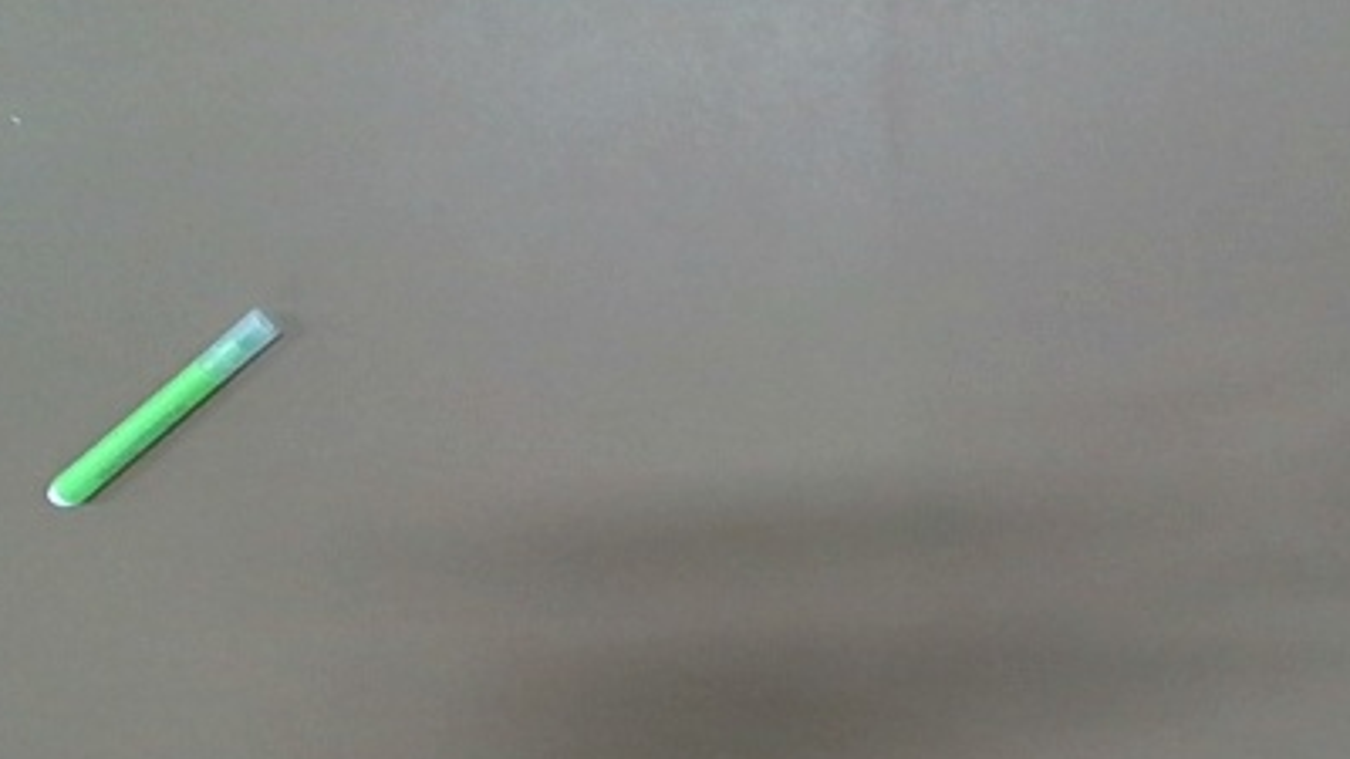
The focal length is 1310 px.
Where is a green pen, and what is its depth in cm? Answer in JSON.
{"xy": [167, 409], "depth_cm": 60.3}
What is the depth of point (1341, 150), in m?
0.58
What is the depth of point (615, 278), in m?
0.60
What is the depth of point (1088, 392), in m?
0.60
